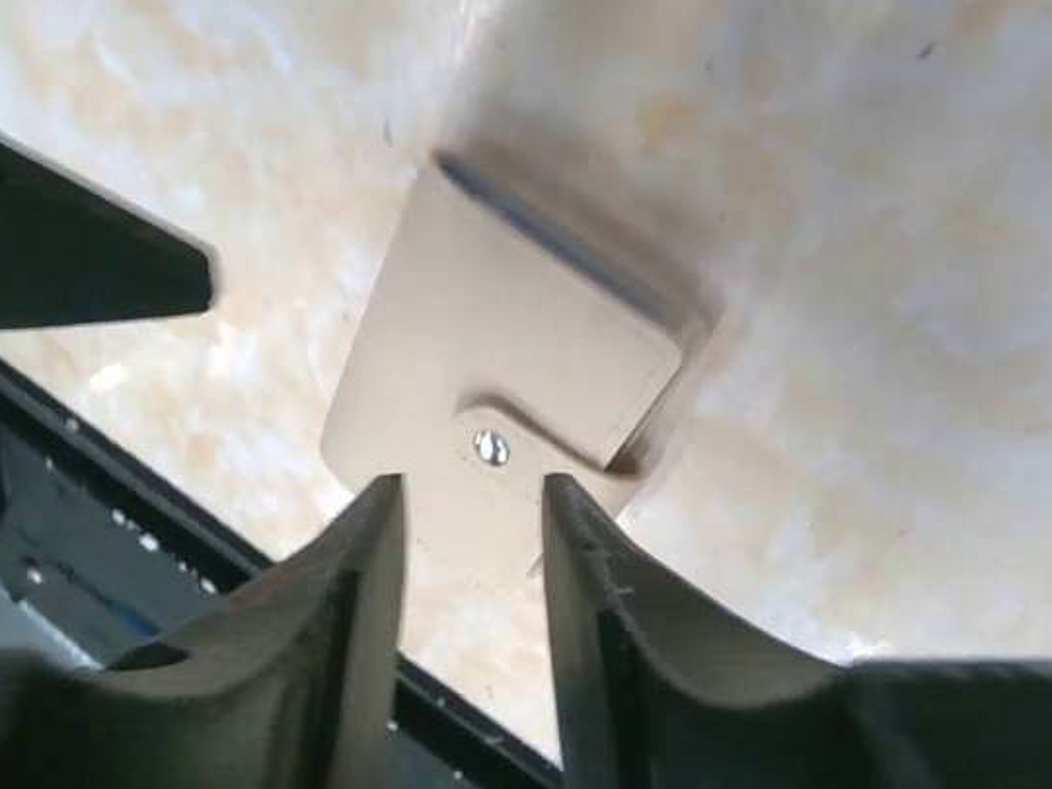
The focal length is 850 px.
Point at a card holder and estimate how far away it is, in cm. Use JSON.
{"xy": [515, 361], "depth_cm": 20.1}
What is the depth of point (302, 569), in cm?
9.8
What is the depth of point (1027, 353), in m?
0.160
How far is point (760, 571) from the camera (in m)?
0.210
